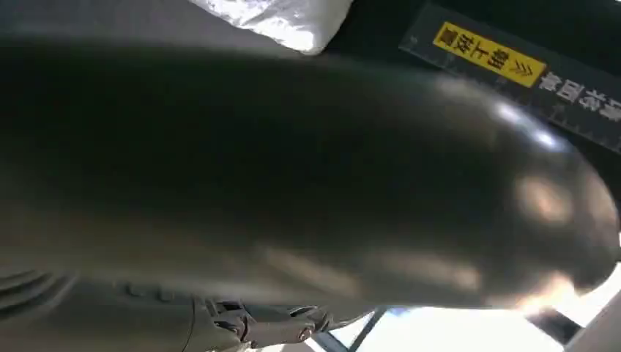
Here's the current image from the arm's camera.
At which pixel can you see a yellow label, and how far away, in meters? Answer: [488, 55], 0.285 metres
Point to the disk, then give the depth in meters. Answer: I'd need a view that shows the disk, and this one doesn't.
